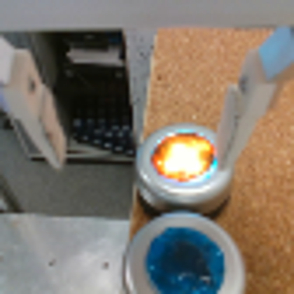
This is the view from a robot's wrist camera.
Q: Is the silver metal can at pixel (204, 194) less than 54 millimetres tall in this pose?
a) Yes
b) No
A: a
